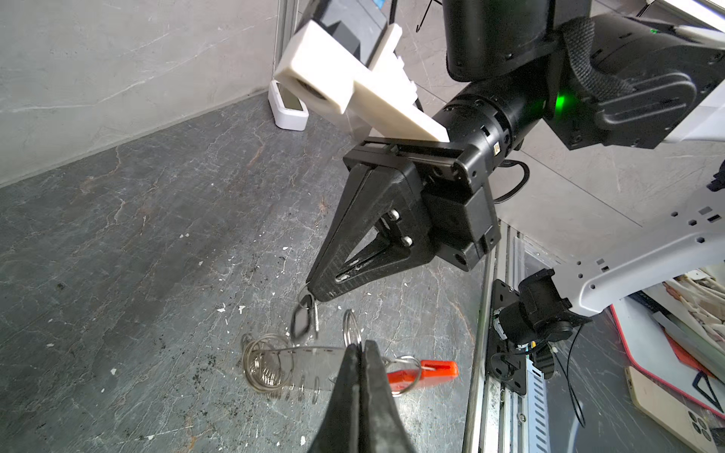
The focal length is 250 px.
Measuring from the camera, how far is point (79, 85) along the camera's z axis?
1.240 feet

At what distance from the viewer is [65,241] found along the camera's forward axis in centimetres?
33.1

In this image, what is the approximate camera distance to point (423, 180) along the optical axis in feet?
0.49

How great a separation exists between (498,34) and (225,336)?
39.8 cm

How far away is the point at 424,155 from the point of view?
144 mm

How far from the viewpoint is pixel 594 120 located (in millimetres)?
159

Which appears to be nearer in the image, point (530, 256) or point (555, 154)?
point (555, 154)

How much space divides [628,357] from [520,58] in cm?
73.8

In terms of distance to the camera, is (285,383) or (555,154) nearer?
(285,383)

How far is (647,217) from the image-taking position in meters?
0.56

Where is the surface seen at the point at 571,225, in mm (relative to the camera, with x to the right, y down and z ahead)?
(532, 28, 644)

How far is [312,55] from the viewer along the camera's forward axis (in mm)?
103

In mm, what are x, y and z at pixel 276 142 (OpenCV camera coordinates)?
(-199, -157, 593)

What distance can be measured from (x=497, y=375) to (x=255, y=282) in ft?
1.35

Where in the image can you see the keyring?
(268,366)

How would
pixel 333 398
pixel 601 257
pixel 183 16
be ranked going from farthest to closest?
pixel 183 16
pixel 601 257
pixel 333 398

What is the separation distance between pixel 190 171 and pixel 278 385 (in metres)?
0.37

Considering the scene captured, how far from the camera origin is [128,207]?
38.4cm

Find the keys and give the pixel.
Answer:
(303,325)
